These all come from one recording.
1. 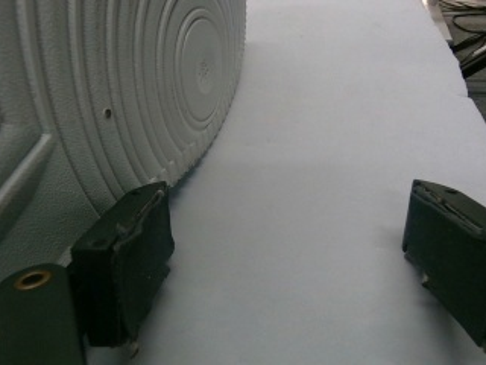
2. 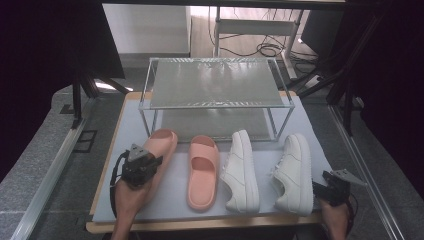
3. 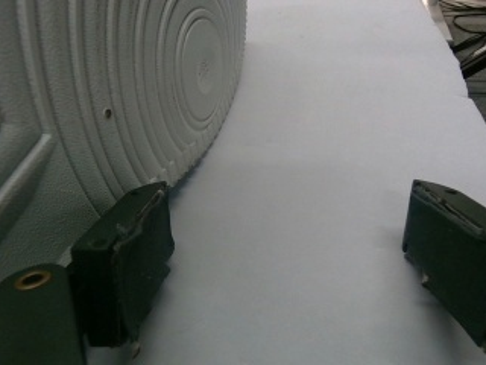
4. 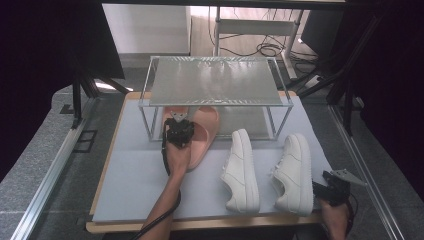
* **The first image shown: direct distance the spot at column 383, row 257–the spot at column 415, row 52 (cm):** 12.2
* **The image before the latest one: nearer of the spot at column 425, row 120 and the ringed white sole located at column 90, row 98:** ringed white sole located at column 90, row 98
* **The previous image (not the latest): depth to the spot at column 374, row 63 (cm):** 16.6
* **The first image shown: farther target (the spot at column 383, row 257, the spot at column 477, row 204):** spot at column 383, row 257
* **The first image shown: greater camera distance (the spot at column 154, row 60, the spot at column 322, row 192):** spot at column 322, row 192
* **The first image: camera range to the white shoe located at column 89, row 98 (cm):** 7.4
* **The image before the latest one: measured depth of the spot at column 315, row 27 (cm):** 19.6
